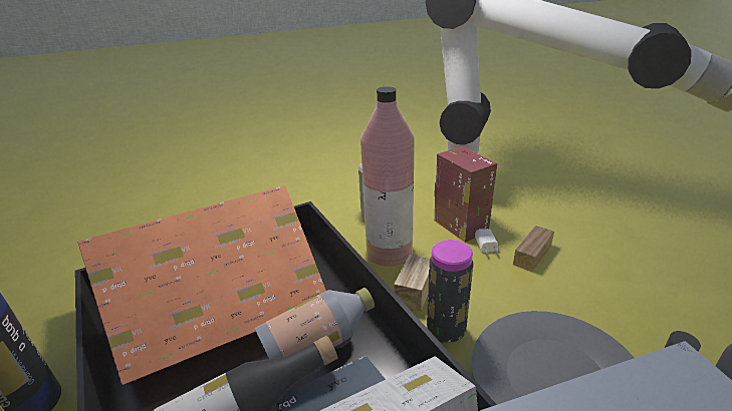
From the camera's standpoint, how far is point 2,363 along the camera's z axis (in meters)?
0.53

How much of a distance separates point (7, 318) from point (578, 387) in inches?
24.12

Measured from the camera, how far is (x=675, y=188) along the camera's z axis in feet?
3.31

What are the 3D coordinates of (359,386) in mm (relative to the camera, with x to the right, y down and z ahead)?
(-6, 208, 509)

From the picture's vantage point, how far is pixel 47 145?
138.2cm

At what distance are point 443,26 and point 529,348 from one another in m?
0.56

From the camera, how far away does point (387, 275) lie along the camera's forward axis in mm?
796

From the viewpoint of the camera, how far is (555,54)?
2141 millimetres

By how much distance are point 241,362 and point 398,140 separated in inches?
15.76

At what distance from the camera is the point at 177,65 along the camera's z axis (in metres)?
2.19

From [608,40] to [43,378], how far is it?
3.144ft

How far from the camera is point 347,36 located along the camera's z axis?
2666 mm

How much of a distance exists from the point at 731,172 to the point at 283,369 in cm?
117.0

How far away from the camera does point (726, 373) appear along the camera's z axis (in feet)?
1.04

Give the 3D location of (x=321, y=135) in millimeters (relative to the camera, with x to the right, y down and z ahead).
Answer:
(-130, -210, 1369)

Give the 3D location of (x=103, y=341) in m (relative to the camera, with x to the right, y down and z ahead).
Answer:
(-0.394, 0.206, 0.691)

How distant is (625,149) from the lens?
1.20 meters
